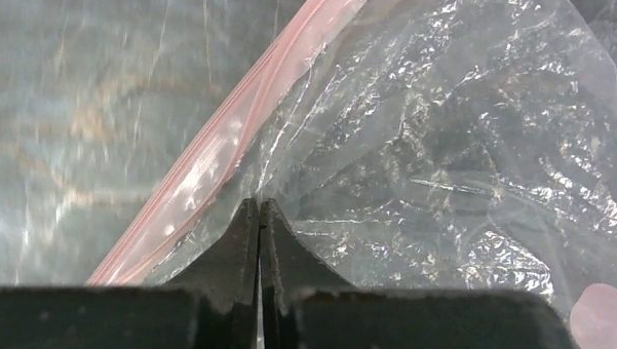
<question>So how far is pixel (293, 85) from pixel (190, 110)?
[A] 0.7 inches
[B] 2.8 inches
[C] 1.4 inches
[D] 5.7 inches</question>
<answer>[C]</answer>
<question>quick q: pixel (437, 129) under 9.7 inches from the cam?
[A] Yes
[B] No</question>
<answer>[A]</answer>
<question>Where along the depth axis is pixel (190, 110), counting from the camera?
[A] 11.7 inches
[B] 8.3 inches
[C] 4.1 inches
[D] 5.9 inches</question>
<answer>[D]</answer>
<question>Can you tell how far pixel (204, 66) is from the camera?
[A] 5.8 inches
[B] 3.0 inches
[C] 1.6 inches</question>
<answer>[A]</answer>
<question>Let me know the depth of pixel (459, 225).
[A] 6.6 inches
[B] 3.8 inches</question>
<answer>[A]</answer>
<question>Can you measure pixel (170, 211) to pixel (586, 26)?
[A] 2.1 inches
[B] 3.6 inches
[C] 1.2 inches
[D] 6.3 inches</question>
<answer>[D]</answer>
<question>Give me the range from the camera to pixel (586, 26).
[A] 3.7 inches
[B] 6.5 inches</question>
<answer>[B]</answer>
